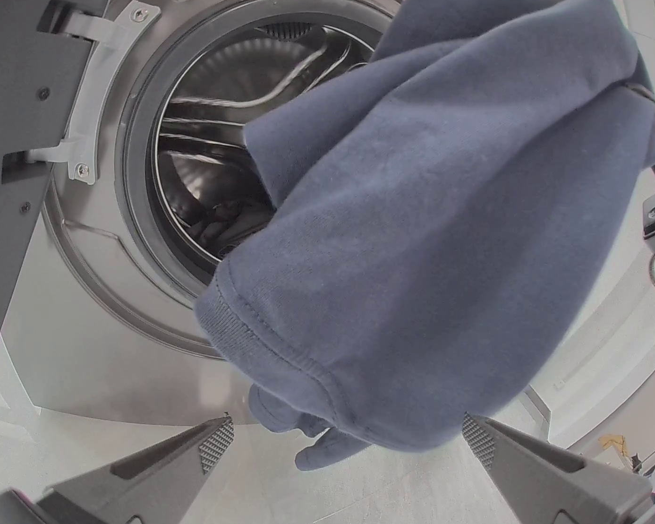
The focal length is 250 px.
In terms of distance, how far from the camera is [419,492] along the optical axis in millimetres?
450

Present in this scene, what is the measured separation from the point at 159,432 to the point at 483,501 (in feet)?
3.218

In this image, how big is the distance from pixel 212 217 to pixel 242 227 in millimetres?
86

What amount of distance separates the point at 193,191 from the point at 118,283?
28.9 centimetres

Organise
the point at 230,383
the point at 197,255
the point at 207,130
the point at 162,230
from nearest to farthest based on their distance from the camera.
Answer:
the point at 162,230, the point at 197,255, the point at 230,383, the point at 207,130

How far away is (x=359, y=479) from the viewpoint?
425 millimetres

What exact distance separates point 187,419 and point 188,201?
39.6 centimetres

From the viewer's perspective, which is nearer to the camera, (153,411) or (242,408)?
(153,411)

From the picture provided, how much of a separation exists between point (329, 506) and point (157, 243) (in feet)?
1.782

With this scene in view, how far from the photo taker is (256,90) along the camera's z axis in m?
0.370

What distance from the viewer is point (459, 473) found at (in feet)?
1.848

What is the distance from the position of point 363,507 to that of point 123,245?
2.047 ft

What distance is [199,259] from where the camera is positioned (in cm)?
26.3

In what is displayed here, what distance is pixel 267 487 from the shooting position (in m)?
0.330

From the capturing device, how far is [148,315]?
8.55 inches

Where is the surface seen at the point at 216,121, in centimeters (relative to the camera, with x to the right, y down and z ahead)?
(-18.9, -24.4, 37.9)

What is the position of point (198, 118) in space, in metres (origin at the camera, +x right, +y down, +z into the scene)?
(-0.219, -0.248, 0.369)

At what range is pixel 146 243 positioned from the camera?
0.181 m

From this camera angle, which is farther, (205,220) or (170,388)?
(205,220)

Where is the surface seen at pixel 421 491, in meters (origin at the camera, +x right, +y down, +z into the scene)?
(0.250, 0.610, 0.455)

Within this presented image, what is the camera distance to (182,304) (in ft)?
0.745

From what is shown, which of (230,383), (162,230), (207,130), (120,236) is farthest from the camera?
(207,130)
